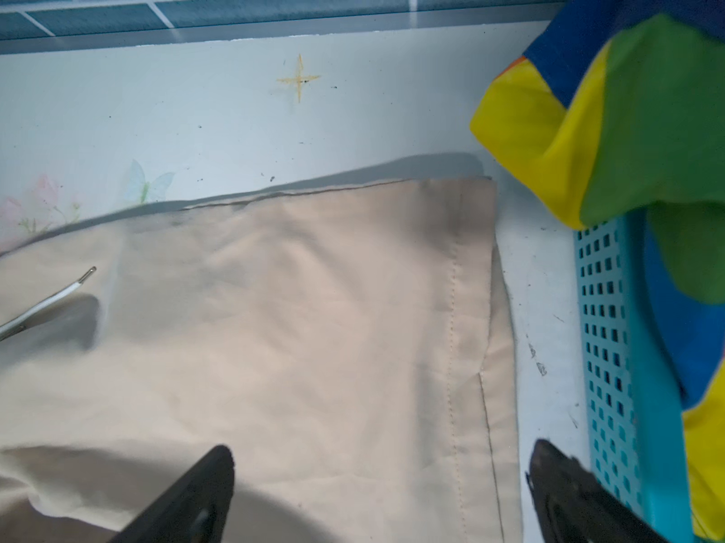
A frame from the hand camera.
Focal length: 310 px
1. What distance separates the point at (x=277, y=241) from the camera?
23.6 cm.
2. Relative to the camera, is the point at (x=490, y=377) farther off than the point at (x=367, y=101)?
No.
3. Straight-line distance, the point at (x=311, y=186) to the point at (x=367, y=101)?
7.6 cm.
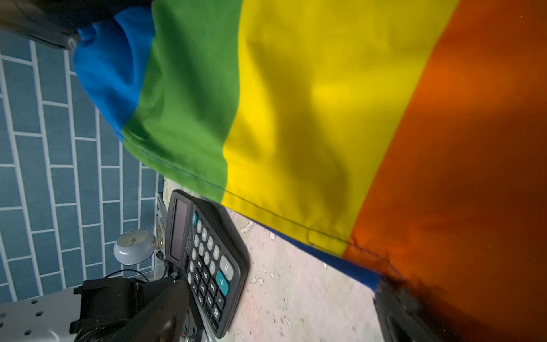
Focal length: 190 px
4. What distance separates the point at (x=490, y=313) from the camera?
6.3 cm.
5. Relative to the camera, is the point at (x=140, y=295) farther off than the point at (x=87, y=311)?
Yes.
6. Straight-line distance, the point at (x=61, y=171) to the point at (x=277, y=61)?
59.1 cm.
